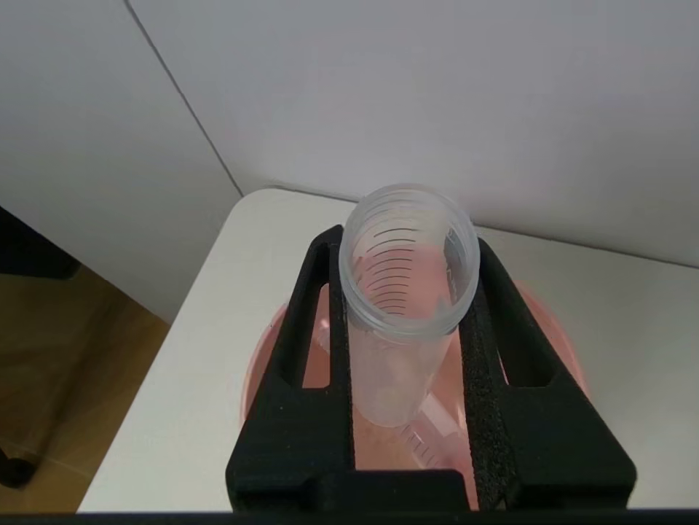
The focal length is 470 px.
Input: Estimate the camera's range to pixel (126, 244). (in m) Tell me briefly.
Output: Pixel (126, 244) appears at a camera distance of 0.580 m.
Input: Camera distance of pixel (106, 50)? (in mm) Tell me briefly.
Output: The estimated depth of pixel (106, 50) from the camera is 274 mm.
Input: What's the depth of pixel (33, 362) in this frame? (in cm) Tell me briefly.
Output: Relative to the camera, pixel (33, 362) sits at a depth of 118.9 cm.
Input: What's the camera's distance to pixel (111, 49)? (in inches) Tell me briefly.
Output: Measured from the camera, pixel (111, 49) is 10.7 in away.
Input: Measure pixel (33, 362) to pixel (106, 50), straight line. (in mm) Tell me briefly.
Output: The distance from pixel (33, 362) to pixel (106, 50) is 1184 mm.
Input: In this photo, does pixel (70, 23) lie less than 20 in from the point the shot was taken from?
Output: yes
